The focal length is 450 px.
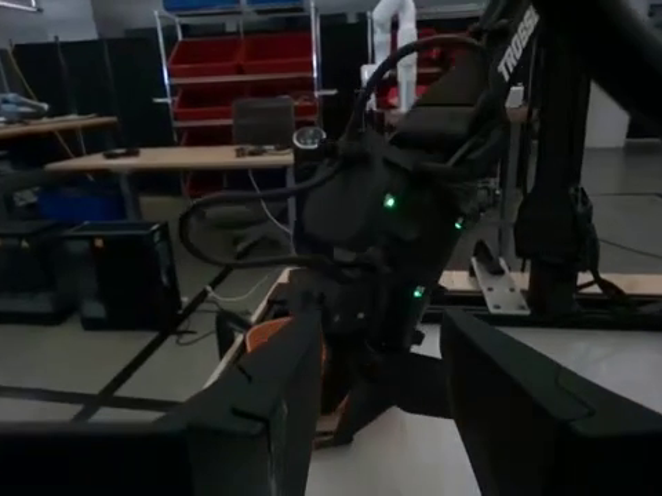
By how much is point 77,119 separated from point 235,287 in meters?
1.96

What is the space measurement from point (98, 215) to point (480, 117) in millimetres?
3111

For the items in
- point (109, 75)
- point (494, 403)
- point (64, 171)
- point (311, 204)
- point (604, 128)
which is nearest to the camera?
point (494, 403)

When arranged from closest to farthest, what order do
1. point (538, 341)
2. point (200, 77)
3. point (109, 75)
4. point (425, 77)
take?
point (538, 341) → point (425, 77) → point (200, 77) → point (109, 75)

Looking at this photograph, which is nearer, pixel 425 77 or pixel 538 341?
pixel 538 341

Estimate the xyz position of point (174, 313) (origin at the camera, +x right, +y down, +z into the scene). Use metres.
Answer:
(-0.827, 0.347, 2.368)

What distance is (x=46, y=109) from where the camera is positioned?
11.783 ft

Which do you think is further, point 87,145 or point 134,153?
point 87,145

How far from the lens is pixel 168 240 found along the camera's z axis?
7.726 ft

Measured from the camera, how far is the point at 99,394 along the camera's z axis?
5.957 ft

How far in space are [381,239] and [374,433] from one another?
213mm

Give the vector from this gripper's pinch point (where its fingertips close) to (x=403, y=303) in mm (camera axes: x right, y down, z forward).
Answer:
(38, 18, 195)

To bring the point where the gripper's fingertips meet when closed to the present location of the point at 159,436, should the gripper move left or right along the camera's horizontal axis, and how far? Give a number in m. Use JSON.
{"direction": "left", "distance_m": 0.025}

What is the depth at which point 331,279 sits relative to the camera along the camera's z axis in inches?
11.61

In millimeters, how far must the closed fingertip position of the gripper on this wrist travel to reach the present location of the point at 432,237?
203

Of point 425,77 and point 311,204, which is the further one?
point 425,77

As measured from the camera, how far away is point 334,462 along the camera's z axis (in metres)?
0.37

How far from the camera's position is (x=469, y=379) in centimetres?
8.6

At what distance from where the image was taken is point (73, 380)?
190.9 centimetres

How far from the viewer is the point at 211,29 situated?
358.1 centimetres

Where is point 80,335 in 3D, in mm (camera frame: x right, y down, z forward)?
(-1278, 448, 2281)

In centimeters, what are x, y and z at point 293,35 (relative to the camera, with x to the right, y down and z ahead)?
(-29.0, -163.9, 344.3)

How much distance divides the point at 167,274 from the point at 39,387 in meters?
0.74

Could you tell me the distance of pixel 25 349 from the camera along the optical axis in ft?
7.14

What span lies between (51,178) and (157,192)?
2.953 ft

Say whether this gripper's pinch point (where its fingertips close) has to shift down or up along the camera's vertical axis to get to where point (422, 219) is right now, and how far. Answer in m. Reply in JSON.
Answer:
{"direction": "up", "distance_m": 0.039}

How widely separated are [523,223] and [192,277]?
2661 millimetres
